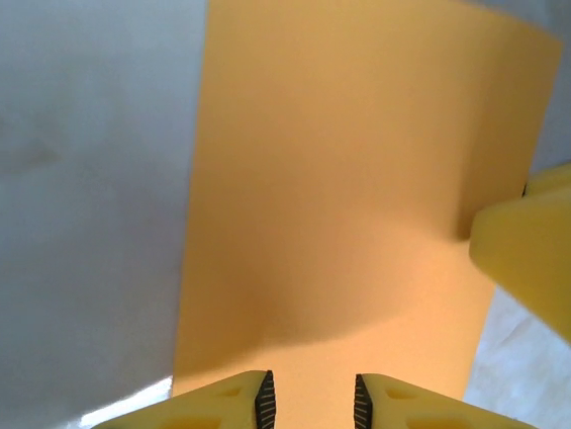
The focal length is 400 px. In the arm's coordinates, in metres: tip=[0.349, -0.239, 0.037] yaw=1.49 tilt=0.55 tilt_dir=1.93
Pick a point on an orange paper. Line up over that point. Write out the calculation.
Orange paper: at (362, 125)
Going straight down, the gripper lands at: (276, 350)
Offset right in the image ≈ 0.026 m
Offset up in the image ≈ 0.062 m
Image right, in the arm's axes = (cos(yaw), sin(yaw)) = (cos(1.49), sin(1.49)) = (0.081, 0.997)
Image up, in the arm's axes = (-sin(yaw), cos(yaw)) = (-0.997, 0.081)
Move = offset right * image right + offset up * image up = 0.026 * (0.081, 0.997) + 0.062 * (-0.997, 0.081) = (-0.060, 0.031) m
Target = tip + move = (0.349, -0.239) + (-0.060, 0.031) = (0.289, -0.208) m
Distance to move = sqrt((-0.060)^2 + 0.031^2) = 0.068 m
Lined up before the move (within 0.02 m)? 0.068 >= 0.02, so no
